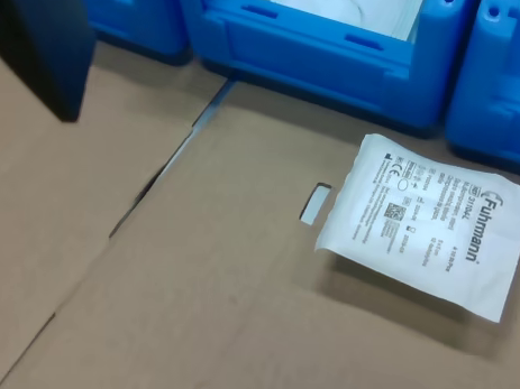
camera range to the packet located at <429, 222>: 31.5 cm
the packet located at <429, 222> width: 8.5 cm
